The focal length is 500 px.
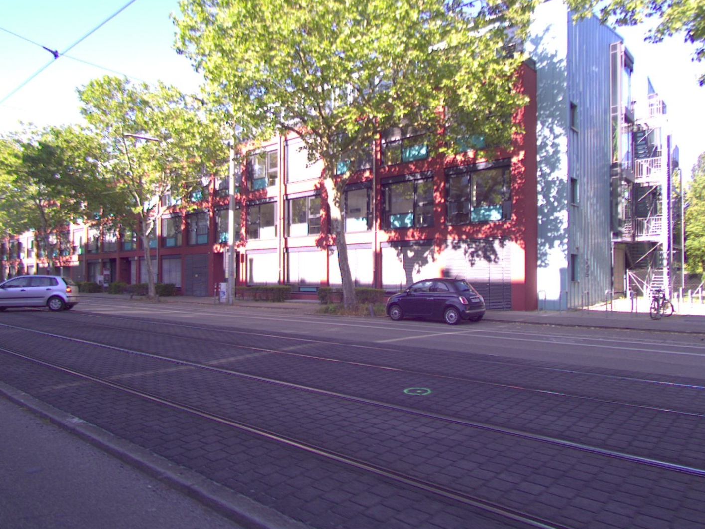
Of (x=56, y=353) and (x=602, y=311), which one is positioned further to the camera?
(x=602, y=311)

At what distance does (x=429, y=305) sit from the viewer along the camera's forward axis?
1645cm

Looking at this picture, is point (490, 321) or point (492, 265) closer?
point (490, 321)

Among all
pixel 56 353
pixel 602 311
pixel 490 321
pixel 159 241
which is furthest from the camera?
pixel 159 241

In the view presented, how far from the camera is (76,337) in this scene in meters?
11.6

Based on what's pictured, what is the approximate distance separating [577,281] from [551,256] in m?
1.90

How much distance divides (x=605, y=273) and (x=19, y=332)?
24291 mm

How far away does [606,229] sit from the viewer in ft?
82.0

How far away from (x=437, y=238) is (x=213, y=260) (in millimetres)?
18405

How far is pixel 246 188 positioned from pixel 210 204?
407cm

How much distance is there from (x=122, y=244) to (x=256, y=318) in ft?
101

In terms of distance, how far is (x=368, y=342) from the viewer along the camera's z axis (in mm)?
10806

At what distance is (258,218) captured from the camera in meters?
38.2

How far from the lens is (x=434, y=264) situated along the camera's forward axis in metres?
23.0

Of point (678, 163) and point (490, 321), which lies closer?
point (490, 321)

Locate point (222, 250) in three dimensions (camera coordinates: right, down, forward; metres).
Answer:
(-9.01, -0.95, 34.28)

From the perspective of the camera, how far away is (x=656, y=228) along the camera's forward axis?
29.8 meters

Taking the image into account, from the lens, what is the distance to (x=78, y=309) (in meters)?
21.6

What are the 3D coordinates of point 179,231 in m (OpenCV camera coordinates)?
(-14.53, -2.68, 41.67)

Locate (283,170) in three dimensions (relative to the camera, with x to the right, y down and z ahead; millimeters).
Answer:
(-4199, -5570, 30372)

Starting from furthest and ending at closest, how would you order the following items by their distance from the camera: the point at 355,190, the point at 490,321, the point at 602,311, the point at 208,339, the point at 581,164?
the point at 355,190 → the point at 581,164 → the point at 602,311 → the point at 490,321 → the point at 208,339

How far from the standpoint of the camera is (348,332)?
13545 mm

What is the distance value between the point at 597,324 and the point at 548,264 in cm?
628
